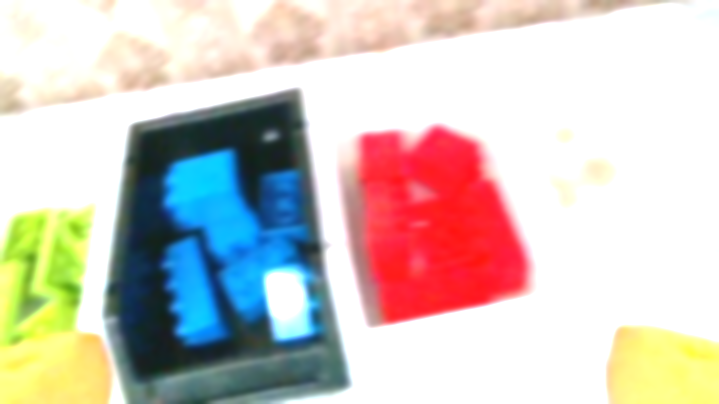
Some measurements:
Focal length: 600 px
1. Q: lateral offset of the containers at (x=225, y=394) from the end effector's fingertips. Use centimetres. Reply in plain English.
Compared with the fingertips, the containers at (x=225, y=394) sits off to the side by 6.7 cm left.
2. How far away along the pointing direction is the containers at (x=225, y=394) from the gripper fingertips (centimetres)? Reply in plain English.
Along the tool axis, the containers at (x=225, y=394) sits beyond the tool tip by 15.8 cm.
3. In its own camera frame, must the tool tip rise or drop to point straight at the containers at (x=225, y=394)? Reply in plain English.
The gripper, to aim squarely at the containers at (x=225, y=394), must move in the image down.
